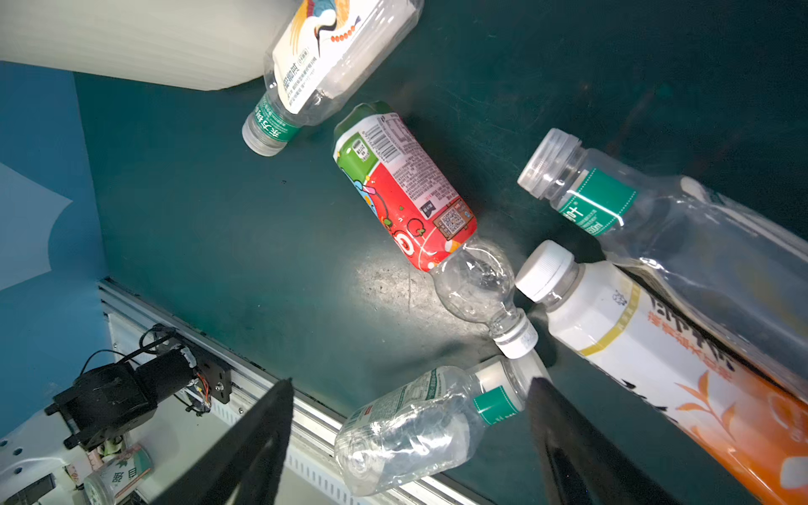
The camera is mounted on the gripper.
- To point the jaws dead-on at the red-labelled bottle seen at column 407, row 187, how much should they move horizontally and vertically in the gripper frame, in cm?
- 0.1 centimetres right / 3.1 centimetres up.
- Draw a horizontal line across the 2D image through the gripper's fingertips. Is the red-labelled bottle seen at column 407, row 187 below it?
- No.
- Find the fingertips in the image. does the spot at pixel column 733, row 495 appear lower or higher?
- Lower.
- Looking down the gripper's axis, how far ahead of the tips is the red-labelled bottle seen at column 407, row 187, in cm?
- 13.1 centimetres.
